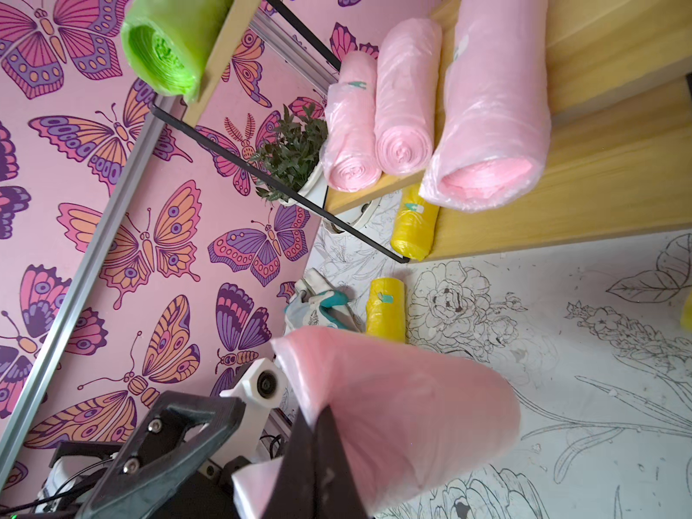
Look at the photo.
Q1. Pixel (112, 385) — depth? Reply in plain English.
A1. Maybe 0.51 m.

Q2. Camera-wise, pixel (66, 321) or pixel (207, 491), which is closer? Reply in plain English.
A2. I'd say pixel (207, 491).

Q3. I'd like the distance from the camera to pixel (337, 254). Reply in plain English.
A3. It's about 0.60 m away.

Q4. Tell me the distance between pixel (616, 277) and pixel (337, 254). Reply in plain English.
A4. They're about 0.41 m apart.

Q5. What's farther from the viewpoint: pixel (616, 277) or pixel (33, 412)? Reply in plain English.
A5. Farther: pixel (33, 412)

